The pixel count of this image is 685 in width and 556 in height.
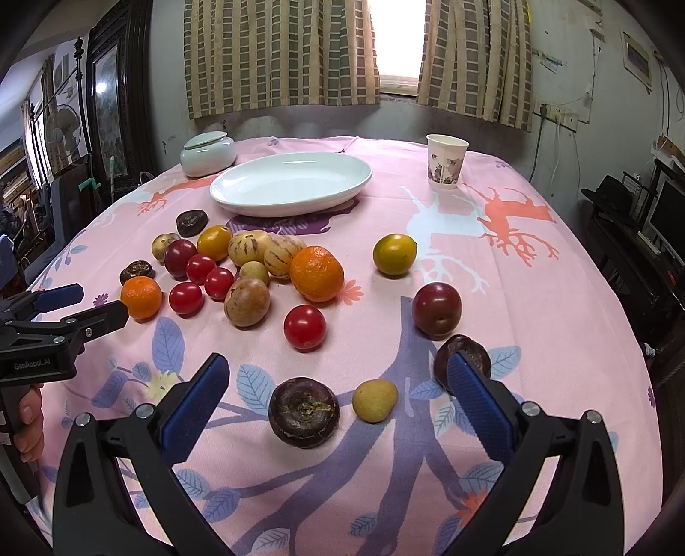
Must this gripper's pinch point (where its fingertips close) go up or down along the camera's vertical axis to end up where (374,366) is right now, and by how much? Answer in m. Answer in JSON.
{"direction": "down", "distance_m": 0.024}

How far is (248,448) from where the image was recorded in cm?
13.0

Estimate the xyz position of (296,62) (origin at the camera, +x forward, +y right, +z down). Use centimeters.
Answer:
(78.2, -17.4, -87.2)

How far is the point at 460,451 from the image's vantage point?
0.123 meters

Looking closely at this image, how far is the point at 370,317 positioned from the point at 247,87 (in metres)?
1.226

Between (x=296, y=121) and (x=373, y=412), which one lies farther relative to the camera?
(x=296, y=121)

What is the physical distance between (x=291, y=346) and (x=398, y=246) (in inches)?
4.93

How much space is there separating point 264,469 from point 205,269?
187 mm

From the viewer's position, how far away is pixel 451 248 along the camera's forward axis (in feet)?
0.894

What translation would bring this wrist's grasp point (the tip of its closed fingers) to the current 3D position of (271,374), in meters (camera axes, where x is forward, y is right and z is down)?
(0.043, -0.049, 0.030)

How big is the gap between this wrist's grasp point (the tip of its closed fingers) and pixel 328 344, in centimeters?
6.5

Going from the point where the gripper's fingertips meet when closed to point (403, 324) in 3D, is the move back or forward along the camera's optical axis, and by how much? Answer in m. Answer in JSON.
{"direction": "forward", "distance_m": 0.074}

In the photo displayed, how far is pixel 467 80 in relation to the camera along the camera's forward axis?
63.8 cm

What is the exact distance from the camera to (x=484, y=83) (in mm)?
617

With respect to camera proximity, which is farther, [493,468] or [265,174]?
[265,174]

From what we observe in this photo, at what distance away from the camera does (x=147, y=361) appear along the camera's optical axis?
6.73 inches

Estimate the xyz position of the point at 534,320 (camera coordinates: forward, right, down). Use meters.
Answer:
(0.188, 0.175, 0.037)

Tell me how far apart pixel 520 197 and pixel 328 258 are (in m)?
0.377

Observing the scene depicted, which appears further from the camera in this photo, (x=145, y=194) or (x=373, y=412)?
(x=145, y=194)

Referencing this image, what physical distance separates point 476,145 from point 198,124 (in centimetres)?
137.5

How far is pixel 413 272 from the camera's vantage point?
0.248 m

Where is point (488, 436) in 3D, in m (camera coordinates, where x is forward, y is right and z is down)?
(0.066, 0.050, 0.053)

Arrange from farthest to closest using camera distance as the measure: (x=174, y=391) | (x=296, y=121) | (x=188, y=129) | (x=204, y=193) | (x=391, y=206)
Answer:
1. (x=188, y=129)
2. (x=296, y=121)
3. (x=204, y=193)
4. (x=391, y=206)
5. (x=174, y=391)

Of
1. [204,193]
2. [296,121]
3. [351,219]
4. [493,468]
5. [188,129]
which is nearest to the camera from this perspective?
[493,468]

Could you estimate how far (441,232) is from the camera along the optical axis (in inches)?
11.72

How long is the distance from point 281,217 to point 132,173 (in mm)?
1433

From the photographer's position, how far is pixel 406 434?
137mm
